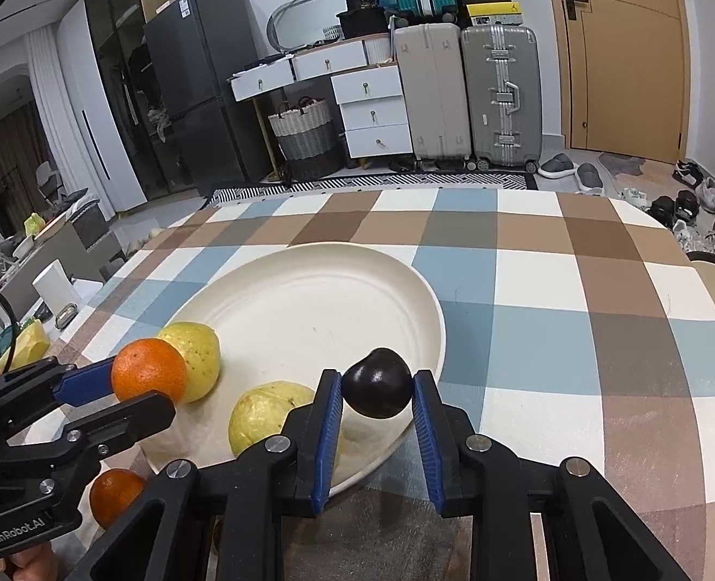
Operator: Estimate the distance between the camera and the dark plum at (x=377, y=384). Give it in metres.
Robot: It's roughly 0.11 metres from the lens.
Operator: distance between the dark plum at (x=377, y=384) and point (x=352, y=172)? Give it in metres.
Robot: Roughly 1.98 metres.
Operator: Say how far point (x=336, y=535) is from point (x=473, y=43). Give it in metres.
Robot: Around 1.77 metres, point to point.
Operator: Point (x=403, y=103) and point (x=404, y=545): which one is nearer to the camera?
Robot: Point (x=404, y=545), I think.
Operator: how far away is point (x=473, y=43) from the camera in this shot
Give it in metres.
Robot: Approximately 1.19 metres.
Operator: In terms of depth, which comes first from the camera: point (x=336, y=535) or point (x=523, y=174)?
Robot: Point (x=336, y=535) is nearer the lens.
